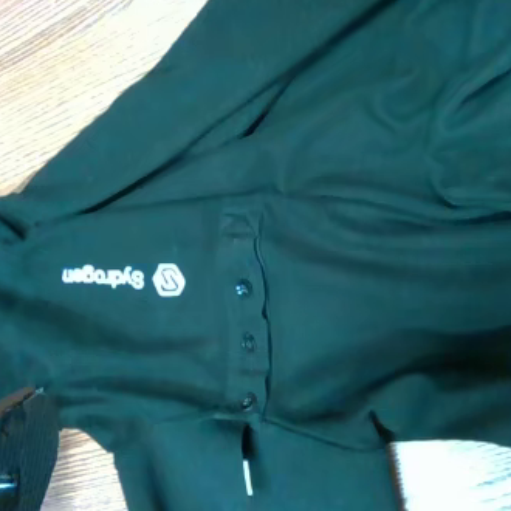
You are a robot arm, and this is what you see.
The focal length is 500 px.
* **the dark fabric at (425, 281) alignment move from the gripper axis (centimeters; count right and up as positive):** 8, -8
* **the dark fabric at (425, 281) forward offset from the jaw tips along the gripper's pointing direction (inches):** 7
